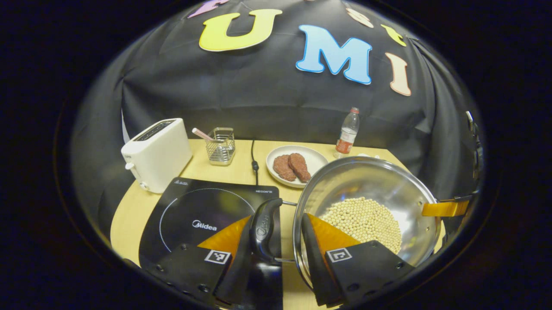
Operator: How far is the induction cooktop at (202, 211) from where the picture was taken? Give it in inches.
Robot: 9.2 inches
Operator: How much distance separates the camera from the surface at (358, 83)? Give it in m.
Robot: 0.464 metres
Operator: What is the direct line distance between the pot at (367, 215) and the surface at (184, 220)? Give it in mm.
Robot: 350 millimetres
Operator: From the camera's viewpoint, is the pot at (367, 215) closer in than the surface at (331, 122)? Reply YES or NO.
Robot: YES
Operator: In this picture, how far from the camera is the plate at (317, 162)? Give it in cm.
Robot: 48.6 centimetres
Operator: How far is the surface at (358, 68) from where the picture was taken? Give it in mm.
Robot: 417 millimetres
